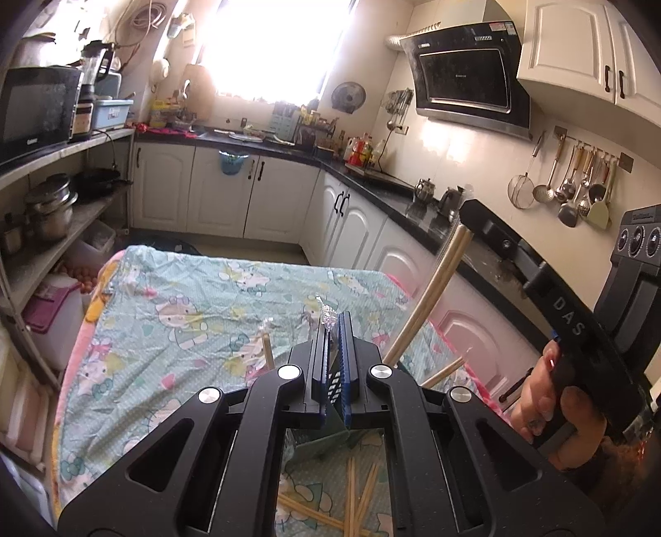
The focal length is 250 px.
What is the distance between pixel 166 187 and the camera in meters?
1.29

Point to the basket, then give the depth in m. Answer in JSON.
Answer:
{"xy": [326, 438], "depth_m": 0.206}

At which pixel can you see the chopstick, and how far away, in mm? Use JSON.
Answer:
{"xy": [430, 293], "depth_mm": 171}

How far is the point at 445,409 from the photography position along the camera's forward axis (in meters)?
0.06

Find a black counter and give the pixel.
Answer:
(417, 206)

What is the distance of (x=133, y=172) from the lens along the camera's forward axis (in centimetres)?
114.1

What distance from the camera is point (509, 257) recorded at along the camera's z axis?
11.7 cm

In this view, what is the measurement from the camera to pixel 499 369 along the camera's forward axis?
0.49 meters

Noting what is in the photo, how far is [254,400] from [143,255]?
576 millimetres

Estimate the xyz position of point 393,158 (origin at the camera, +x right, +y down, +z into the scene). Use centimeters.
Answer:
(48.5, -80.0, 179.9)

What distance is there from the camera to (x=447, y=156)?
4.356 ft

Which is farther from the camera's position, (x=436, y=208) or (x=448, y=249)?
(x=436, y=208)

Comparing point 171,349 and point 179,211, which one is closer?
point 171,349

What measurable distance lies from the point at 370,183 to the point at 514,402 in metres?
1.12

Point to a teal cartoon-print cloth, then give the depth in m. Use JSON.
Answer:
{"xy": [186, 314], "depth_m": 0.403}

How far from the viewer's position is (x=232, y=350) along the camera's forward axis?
0.38 meters

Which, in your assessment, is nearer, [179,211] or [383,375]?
[383,375]

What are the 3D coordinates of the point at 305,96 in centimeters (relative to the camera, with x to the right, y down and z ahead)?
(-20.7, -140.4, 181.0)

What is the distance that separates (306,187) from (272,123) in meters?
0.70

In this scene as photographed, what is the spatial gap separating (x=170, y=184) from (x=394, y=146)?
1618 millimetres

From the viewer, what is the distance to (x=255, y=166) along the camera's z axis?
1444 millimetres
